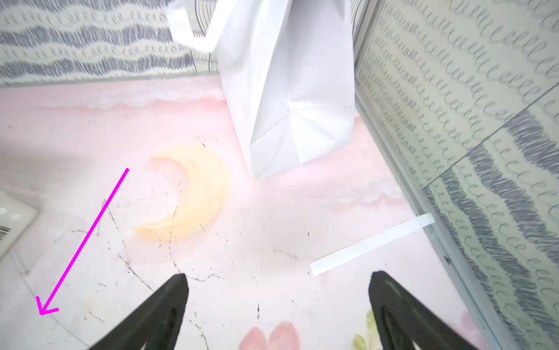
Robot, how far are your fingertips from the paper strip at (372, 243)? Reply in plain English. 0.222 m away.
